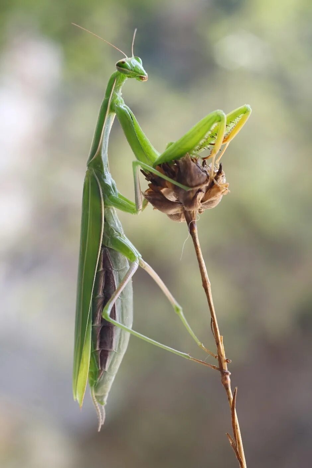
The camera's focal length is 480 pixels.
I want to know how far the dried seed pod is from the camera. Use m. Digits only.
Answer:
0.095
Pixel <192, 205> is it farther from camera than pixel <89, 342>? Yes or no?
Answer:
No
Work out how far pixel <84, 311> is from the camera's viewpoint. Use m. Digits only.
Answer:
0.120
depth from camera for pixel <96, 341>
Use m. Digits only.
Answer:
0.123
